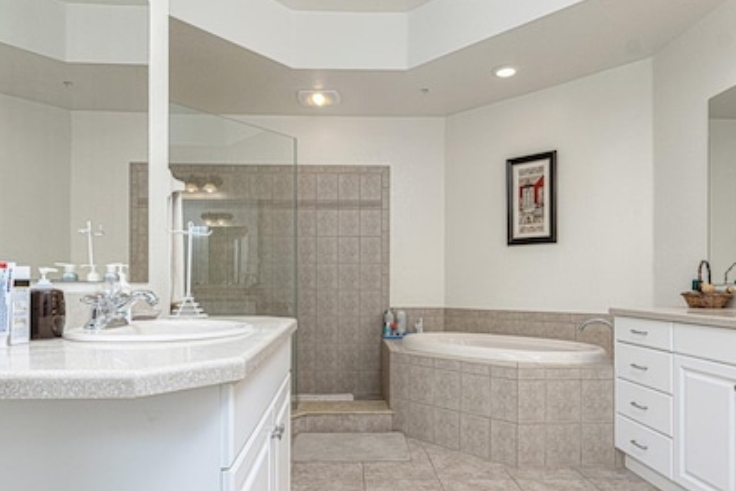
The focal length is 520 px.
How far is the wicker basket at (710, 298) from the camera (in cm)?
257.0
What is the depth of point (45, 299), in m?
1.241
